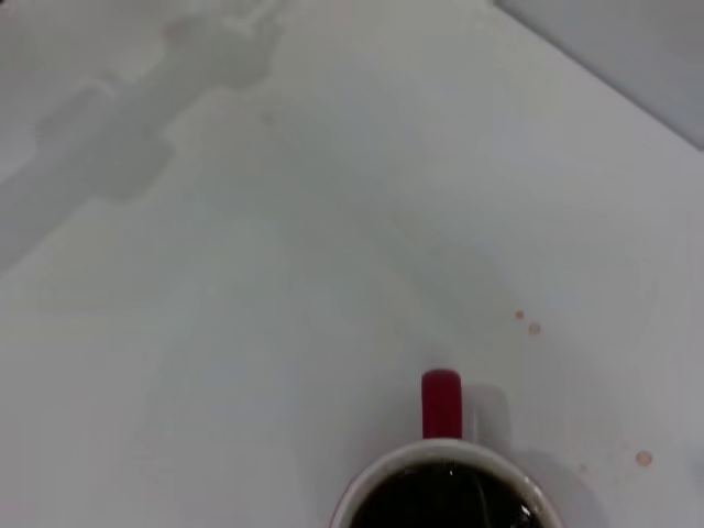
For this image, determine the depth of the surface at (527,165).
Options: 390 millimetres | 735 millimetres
390 millimetres
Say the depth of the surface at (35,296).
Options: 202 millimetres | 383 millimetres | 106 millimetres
383 millimetres
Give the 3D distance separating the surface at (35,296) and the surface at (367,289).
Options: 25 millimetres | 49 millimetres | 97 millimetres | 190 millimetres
190 millimetres
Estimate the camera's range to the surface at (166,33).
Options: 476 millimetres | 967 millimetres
476 millimetres
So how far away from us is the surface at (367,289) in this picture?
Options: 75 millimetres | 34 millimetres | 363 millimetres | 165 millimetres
363 millimetres
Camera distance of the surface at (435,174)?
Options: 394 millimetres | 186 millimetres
394 millimetres
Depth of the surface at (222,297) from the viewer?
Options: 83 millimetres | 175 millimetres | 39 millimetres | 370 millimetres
370 millimetres
